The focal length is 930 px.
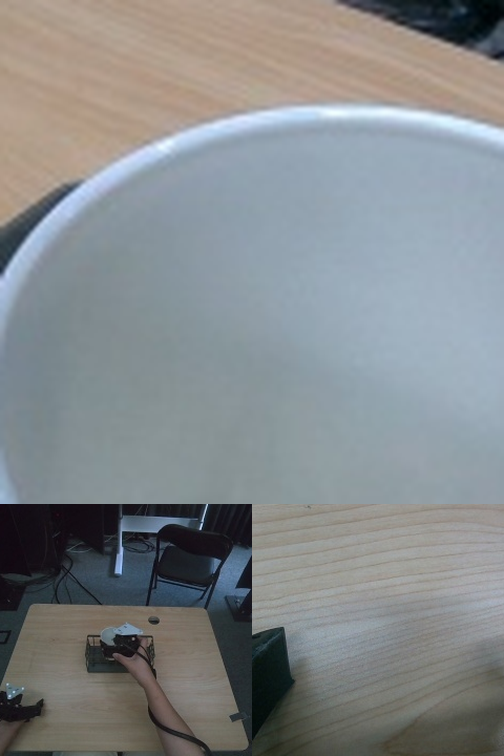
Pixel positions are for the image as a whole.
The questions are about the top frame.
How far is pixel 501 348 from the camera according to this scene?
108 mm

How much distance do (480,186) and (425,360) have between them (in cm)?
2.8

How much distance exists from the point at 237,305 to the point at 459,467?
0.04 meters

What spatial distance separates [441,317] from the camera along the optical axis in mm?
111

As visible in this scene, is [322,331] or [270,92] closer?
[322,331]

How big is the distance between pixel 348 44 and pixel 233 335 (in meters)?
0.32

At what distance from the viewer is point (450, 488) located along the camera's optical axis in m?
0.13

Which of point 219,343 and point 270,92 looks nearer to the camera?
point 219,343

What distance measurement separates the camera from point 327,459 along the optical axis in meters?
0.13

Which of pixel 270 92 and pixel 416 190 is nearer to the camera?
pixel 416 190

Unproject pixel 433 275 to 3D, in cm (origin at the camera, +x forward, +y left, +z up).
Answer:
(10.8, -2.1, -0.3)

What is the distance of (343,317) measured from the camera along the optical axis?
4.55 inches

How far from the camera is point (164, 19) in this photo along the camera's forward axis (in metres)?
0.43

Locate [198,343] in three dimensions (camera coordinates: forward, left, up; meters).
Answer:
(0.110, 0.006, -0.011)

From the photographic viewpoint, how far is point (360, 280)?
111 mm

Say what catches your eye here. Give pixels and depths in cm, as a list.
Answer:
- empty white cup (386, 416): 12.5 cm

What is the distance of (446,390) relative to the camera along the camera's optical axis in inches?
4.62

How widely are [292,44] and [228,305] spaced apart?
321mm
